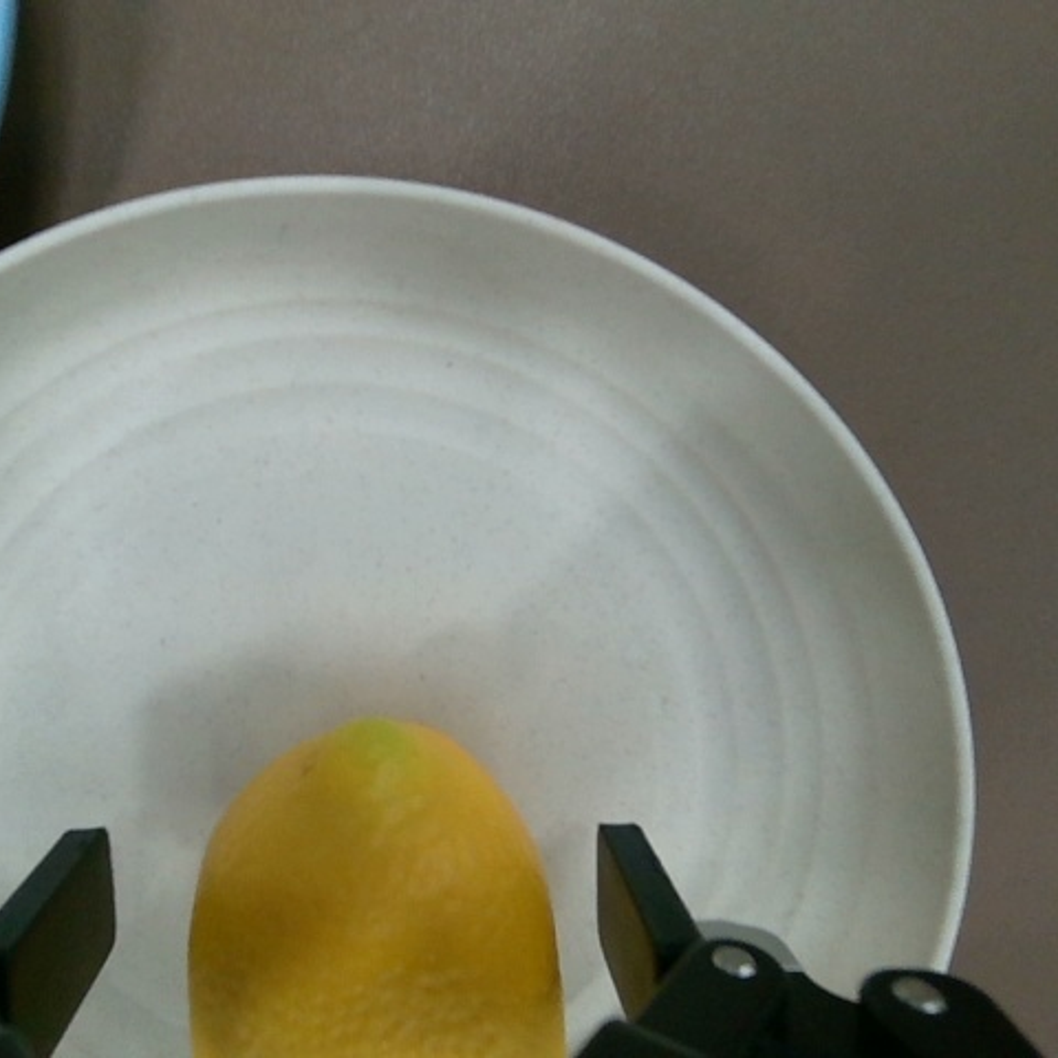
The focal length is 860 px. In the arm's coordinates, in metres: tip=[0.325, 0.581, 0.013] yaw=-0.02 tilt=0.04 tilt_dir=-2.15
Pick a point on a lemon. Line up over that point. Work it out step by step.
Lemon: pixel (373, 904)
Where the gripper would land: (355, 842)
Gap right in the picture: about 0.006 m
Gap up in the picture: about 0.013 m (measured in the arm's xy plane; from this camera angle, the point appears below the landing spot)
Picture right, in the arm's axes = (cos(yaw), sin(yaw)) = (cos(-0.02), sin(-0.02)) = (1.000, -0.020)
Picture up, in the arm's axes = (-sin(yaw), cos(yaw)) = (0.020, 1.000)
Move = gap right * picture right + gap up * picture up = 0.006 * (1.000, -0.020) + 0.013 * (0.020, 1.000) = (0.006, 0.013) m
Goal = tip + move = (0.325, 0.581) + (0.006, 0.013) = (0.331, 0.594) m
Length of the move = sqrt(0.006^2 + 0.013^2) = 0.014 m
Lined up to begin with (within 0.02 m)? 0.014 < 0.02, so yes
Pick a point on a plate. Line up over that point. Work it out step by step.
Plate: pixel (362, 441)
Where the gripper would land: (355, 842)
Gap right in the picture: about 0.002 m
Gap up in the picture: about 0.077 m
Picture right, in the arm's axes = (cos(yaw), sin(yaw)) = (cos(-0.02), sin(-0.02)) = (1.000, -0.020)
Picture up, in the arm's axes = (-sin(yaw), cos(yaw)) = (0.020, 1.000)
Move = gap right * picture right + gap up * picture up = 0.002 * (1.000, -0.020) + 0.077 * (0.020, 1.000) = (0.004, 0.077) m
Goal = tip + move = (0.325, 0.581) + (0.004, 0.077) = (0.329, 0.658) m
Length of the move = sqrt(0.004^2 + 0.077^2) = 0.077 m
Lined up to begin with (within 0.02 m)? 0.077 >= 0.02, so no
